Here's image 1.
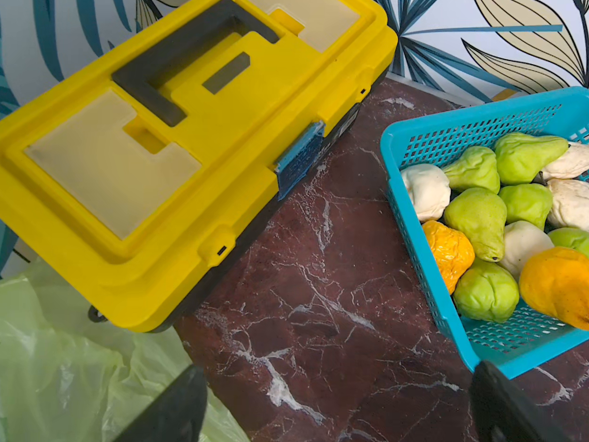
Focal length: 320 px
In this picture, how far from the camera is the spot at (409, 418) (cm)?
Roughly 35.4 centimeters.

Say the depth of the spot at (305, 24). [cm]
Roughly 29.1 centimeters.

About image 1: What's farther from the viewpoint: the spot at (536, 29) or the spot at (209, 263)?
The spot at (536, 29).

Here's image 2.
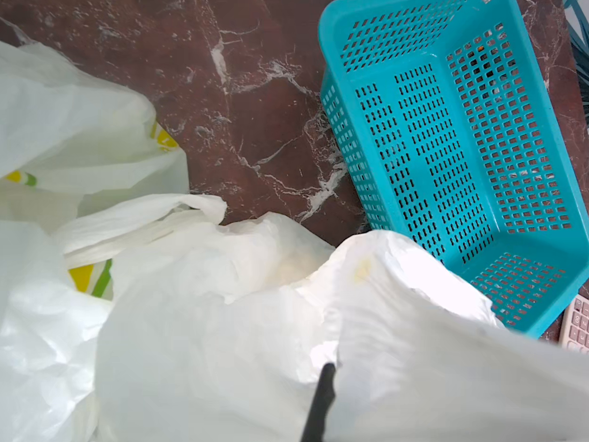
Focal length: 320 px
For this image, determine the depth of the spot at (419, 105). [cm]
Roughly 39.4 centimeters.

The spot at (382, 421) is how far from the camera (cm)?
Roughly 9.7 centimeters.

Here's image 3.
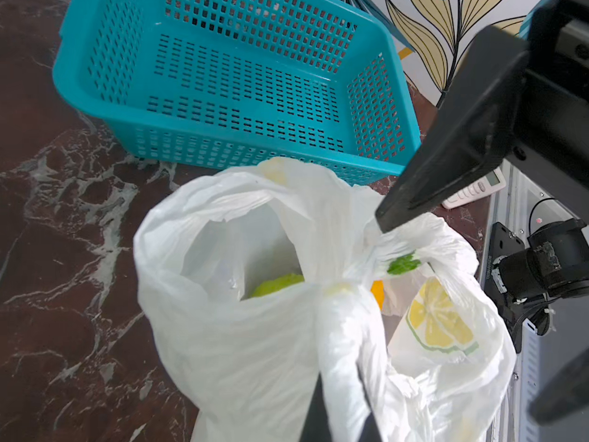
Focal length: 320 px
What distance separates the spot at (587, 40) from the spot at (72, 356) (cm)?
Roughly 36.1 centimeters.

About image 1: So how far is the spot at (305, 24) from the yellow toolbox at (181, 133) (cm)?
Roughly 15.4 centimeters.

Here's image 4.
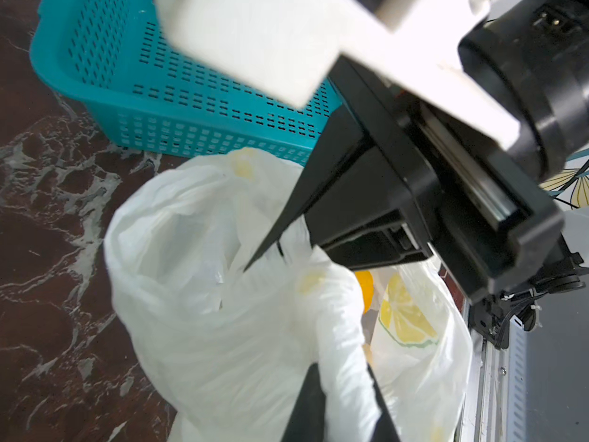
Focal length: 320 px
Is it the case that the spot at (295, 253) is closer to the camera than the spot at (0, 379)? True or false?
True.

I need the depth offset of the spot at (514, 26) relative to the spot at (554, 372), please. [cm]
Roughly -36.1 centimeters.

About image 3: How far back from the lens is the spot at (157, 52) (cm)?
Roughly 40.9 centimeters.

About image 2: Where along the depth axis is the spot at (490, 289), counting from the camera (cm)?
Roughly 37.5 centimeters.

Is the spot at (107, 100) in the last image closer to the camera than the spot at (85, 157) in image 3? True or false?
True.

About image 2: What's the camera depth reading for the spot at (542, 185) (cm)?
Roughly 36.5 centimeters.

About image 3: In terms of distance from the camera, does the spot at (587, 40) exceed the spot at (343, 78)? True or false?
False.

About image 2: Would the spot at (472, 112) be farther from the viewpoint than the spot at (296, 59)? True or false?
True.

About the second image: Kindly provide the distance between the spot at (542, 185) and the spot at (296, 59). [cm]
Roughly 34.0 centimeters.

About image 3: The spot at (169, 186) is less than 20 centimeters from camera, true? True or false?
False.

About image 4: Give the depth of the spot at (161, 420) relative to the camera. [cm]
Roughly 27.7 centimeters.

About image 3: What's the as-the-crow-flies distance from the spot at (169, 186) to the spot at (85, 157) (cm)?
Roughly 7.8 centimeters.

